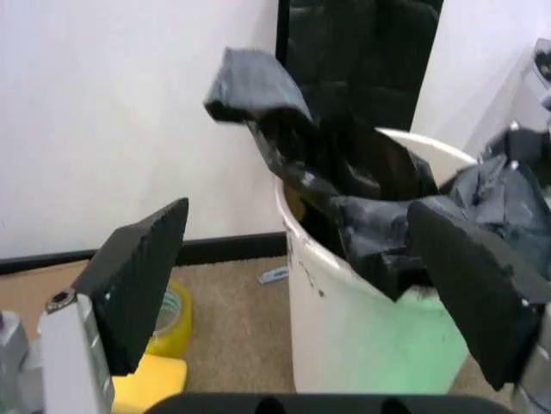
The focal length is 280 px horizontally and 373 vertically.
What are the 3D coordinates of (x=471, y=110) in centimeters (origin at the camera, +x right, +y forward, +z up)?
(48.7, 69.4, 18.2)

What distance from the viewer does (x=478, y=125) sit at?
28.32 inches

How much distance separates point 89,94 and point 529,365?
1.861ft

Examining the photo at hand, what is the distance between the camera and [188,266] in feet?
2.096

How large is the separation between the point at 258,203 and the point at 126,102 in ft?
0.983

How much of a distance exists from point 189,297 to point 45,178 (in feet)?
0.993

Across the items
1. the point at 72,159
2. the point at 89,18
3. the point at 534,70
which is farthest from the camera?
the point at 534,70

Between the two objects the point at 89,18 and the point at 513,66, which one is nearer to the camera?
the point at 89,18

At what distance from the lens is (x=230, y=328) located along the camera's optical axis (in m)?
0.547

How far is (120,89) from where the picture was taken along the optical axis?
0.468 metres

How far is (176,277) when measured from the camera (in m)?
0.614

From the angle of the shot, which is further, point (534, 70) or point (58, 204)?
point (534, 70)

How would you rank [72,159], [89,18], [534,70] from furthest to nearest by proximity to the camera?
[534,70] > [72,159] > [89,18]

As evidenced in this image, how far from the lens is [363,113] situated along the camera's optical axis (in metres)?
0.577

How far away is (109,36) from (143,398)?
0.423 meters

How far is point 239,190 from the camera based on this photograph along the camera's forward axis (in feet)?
1.995

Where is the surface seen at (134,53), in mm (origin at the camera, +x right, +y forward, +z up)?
(-233, 454, 191)

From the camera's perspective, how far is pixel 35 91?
0.438 meters

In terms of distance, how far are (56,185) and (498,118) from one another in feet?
3.341

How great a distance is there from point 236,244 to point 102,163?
0.984 ft

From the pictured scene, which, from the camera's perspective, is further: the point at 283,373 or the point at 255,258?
the point at 255,258

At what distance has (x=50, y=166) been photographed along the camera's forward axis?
19.09 inches

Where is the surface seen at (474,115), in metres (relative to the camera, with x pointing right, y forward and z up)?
(0.502, 0.701, 0.176)
